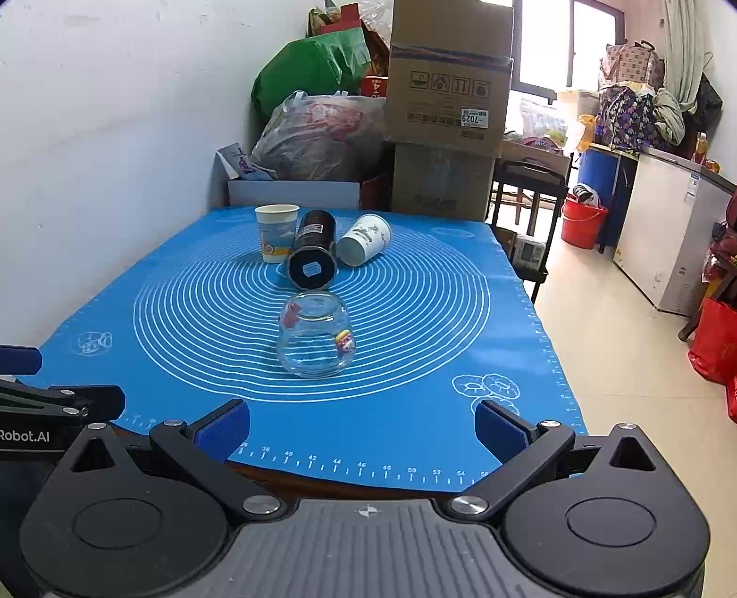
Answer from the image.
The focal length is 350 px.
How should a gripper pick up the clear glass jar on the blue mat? Close on its sides gently and evenly, because glass can slip or crack.
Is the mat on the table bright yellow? No, the mat is blue.
Give me the difference in range between the red bucket at [584, 222] and the black cup at [314, 256], the first being farther. Don't use digits. One thousand five hundred forty-seven millimetres
The white paper cup at [364, 239] — depth? Don't use digits. Five hundred twenty-six millimetres
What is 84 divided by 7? Twelve
The upright paper cup at [276, 232] and pixel [292, 85]: which is further from the camera? Pixel [292, 85]
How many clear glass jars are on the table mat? There is one clear glass jar on the mat.
